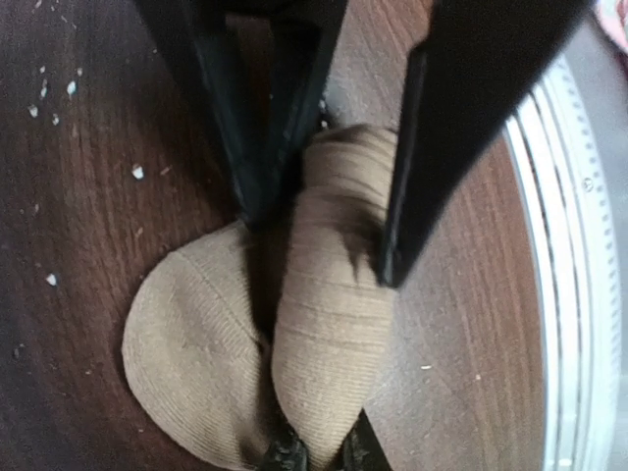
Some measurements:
If this photo were flipped vertically, top to bottom, would the tan-beige sock located at column 335, row 316 be on the left or right side of the tan sock located at column 194, row 350? Answer: Right
In the picture, if the tan sock located at column 194, row 350 slid a little to the left, would the sideways gap between the tan sock located at column 194, row 350 and the tan-beige sock located at column 335, row 316 widen? Answer: Yes
